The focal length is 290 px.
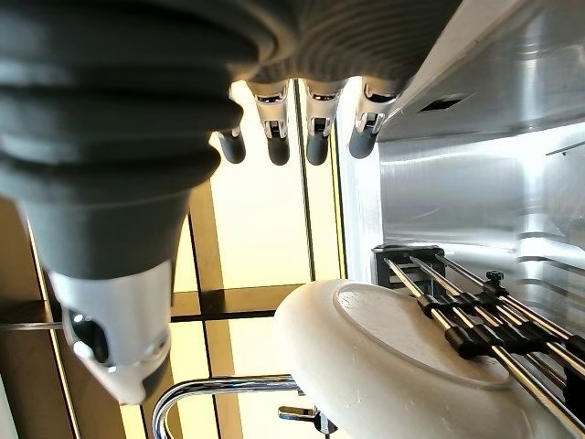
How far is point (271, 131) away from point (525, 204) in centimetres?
43.4

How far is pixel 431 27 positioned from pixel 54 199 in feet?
0.285

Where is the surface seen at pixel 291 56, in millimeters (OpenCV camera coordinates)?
(3, -46, 75)

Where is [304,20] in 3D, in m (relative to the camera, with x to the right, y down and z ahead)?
(0.005, -0.044, 0.060)

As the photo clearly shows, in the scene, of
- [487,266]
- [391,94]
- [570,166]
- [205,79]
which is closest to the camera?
[205,79]

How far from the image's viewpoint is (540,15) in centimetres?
11.8

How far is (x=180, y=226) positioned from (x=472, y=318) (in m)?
0.227

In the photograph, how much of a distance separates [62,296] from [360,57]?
94 millimetres

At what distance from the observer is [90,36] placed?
4.1 centimetres

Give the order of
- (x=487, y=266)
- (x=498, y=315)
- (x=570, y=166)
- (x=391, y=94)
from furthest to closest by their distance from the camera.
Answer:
(x=487, y=266) → (x=570, y=166) → (x=498, y=315) → (x=391, y=94)

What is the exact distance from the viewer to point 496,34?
0.130m

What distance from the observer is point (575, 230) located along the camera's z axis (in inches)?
13.38

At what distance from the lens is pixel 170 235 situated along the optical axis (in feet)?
0.209

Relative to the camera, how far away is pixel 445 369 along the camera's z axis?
0.149m

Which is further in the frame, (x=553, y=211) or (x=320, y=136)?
(x=553, y=211)

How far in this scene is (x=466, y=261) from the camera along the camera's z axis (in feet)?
1.493

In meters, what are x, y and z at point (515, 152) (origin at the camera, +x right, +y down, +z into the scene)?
(0.339, -0.116, 0.413)

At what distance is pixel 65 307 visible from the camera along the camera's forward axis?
63mm

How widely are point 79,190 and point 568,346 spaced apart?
237 millimetres

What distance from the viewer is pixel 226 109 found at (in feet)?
0.203

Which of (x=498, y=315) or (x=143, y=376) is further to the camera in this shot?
(x=498, y=315)

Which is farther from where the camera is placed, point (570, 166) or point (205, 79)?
point (570, 166)

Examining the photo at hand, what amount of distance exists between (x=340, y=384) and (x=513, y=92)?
258 millimetres
